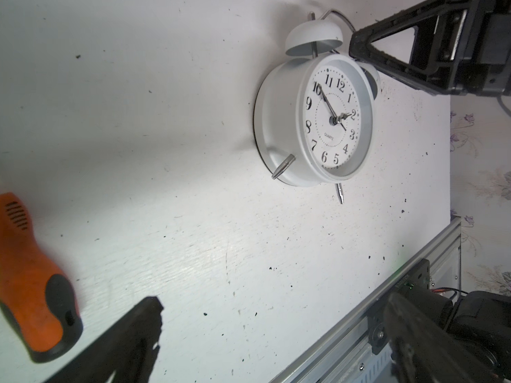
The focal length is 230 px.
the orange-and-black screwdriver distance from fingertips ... 11.9 cm
